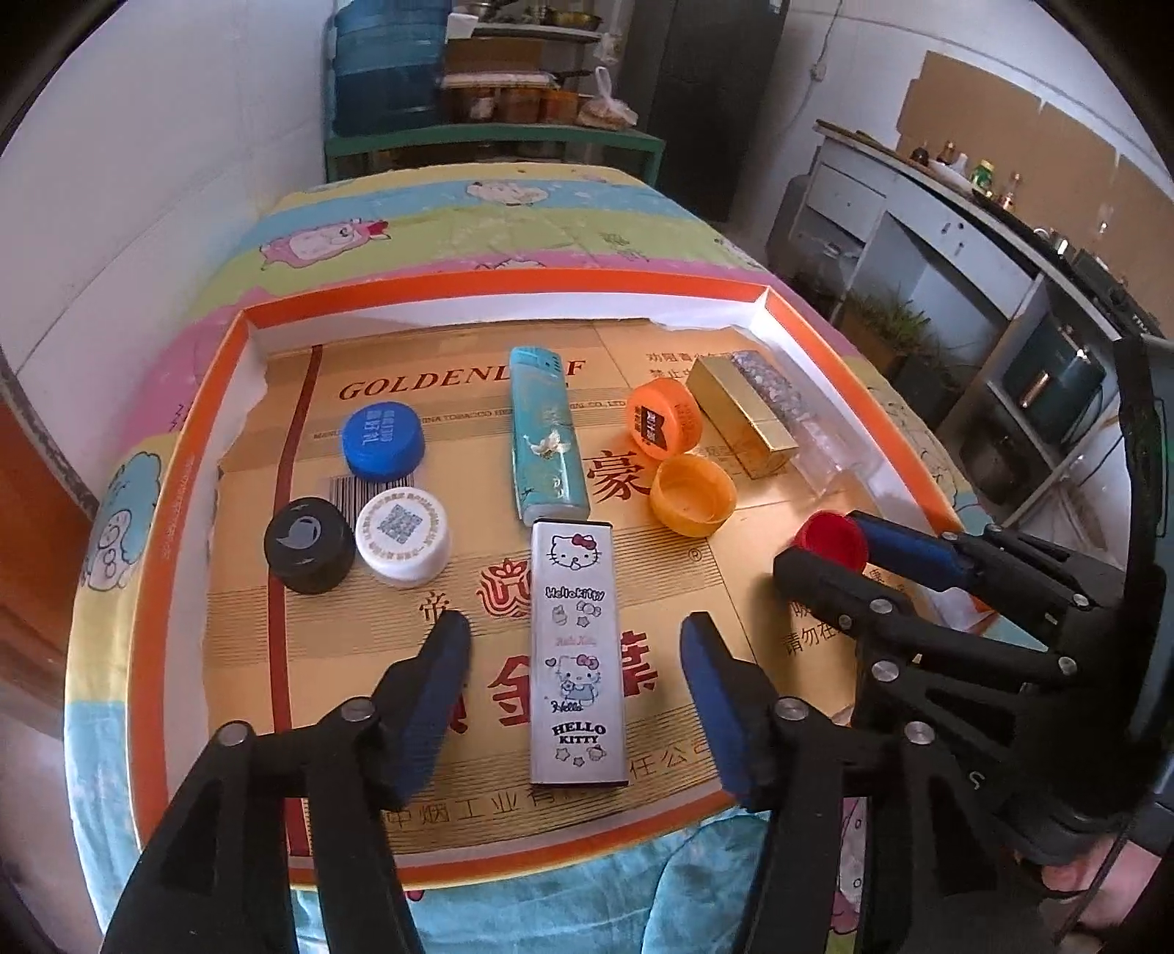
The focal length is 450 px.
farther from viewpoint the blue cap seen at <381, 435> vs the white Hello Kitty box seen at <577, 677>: blue cap
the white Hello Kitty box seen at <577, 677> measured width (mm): 24
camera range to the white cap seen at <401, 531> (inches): 5
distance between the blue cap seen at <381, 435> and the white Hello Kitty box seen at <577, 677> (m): 0.10
